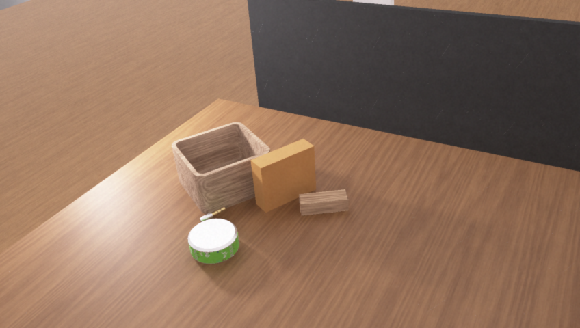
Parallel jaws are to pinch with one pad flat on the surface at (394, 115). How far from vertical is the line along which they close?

approx. 90 deg

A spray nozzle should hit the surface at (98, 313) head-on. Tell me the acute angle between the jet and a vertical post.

approx. 0 deg

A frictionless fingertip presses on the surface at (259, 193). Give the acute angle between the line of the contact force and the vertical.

approx. 90 deg

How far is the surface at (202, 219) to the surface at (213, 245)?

approx. 4.5 inches

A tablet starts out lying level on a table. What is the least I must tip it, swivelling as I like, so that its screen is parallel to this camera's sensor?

approx. 57 deg

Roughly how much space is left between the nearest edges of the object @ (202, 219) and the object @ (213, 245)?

approx. 1.4 inches

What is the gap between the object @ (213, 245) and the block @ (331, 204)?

approx. 5.0 inches

